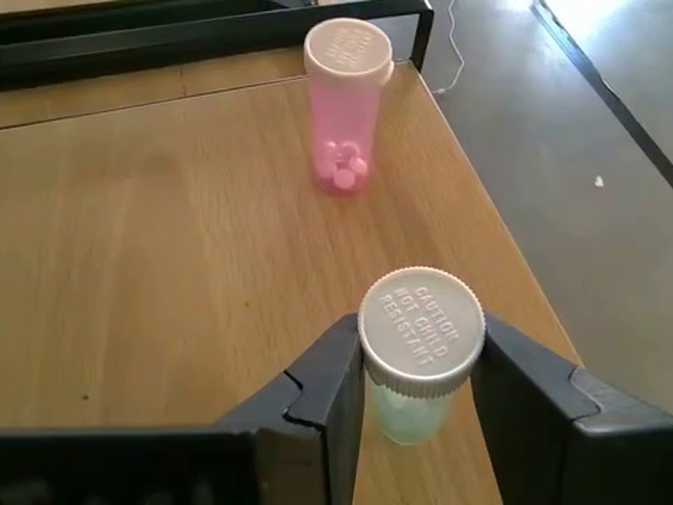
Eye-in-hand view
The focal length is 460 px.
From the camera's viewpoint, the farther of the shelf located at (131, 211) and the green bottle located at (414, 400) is the shelf.
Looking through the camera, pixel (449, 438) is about 5.7 inches away.
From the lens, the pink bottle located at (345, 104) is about 5.6 inches away.
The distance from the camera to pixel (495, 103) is 64.9 inches.
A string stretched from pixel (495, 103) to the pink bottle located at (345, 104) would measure 66.8 inches.
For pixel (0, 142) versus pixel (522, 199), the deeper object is pixel (522, 199).
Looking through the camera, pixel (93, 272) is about 6.7 inches away.
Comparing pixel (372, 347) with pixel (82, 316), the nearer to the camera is pixel (372, 347).
